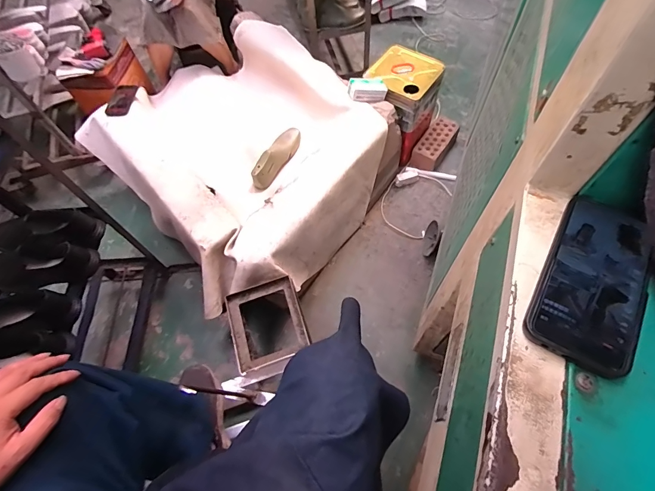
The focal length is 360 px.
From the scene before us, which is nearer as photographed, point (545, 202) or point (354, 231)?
point (545, 202)

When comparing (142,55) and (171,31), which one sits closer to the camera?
(171,31)

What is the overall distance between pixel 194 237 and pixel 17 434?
0.67 m

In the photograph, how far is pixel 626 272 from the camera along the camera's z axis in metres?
0.31

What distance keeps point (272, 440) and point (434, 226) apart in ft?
3.36

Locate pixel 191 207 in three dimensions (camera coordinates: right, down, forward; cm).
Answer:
(-39.8, -11.2, 107.3)

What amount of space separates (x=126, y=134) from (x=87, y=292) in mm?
529

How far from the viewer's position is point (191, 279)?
4.428ft

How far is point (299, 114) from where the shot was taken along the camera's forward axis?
1368 millimetres

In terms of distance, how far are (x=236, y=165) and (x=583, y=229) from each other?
1.17 metres

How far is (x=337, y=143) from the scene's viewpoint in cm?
119.2

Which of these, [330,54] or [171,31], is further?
[330,54]

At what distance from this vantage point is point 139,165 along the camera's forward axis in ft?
3.83

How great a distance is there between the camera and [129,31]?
2.09 m

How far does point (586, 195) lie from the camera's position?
35.7cm

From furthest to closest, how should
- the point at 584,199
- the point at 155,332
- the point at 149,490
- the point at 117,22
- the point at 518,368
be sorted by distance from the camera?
the point at 117,22, the point at 155,332, the point at 149,490, the point at 584,199, the point at 518,368

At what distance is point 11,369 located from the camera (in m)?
0.44

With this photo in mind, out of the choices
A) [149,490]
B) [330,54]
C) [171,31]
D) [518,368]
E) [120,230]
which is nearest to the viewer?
[518,368]

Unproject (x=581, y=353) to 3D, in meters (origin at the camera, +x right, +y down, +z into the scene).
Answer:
(0.203, 0.086, 0.281)

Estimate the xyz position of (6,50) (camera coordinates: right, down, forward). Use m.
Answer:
(-0.924, -0.561, 1.078)

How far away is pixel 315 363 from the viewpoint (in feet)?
1.56

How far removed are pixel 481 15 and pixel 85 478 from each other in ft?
7.83

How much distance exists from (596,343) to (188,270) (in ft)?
4.25
